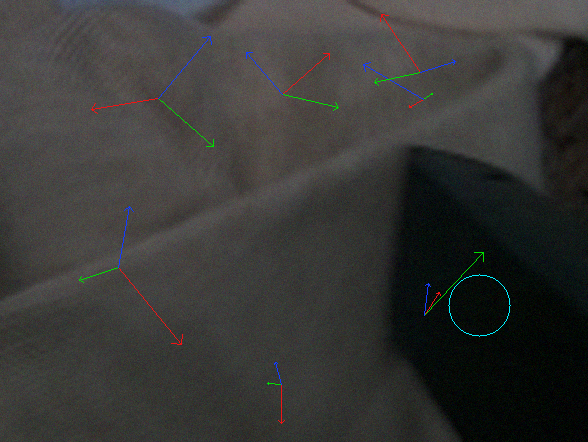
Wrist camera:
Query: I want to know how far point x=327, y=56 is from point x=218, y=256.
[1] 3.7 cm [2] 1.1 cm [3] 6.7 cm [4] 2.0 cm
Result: [1]
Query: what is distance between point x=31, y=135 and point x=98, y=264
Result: 1.6 cm.
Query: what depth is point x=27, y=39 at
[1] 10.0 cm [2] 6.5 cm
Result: [1]
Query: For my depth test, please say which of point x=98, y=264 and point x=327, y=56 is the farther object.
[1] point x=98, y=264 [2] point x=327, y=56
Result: [2]
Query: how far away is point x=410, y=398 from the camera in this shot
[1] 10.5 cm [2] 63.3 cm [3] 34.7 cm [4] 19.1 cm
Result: [1]
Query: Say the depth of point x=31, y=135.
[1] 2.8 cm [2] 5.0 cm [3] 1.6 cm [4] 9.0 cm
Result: [4]
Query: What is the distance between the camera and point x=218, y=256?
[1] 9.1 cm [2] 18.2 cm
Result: [1]
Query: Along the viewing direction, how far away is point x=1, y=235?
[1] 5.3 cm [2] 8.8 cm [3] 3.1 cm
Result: [2]
